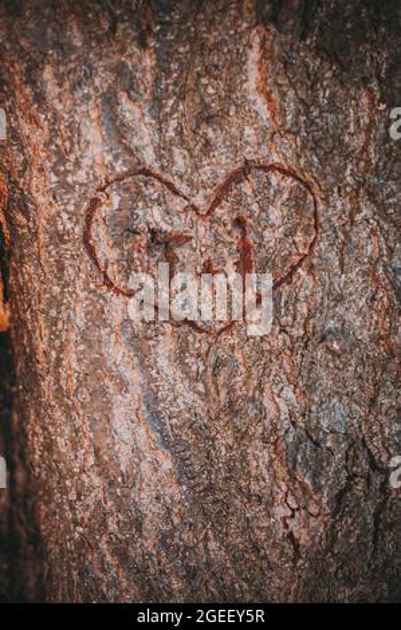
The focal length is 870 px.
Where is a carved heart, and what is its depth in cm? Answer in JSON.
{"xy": [195, 235], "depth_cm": 59.9}
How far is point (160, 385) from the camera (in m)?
0.619
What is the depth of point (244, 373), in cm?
62.1
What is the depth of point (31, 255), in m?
0.619
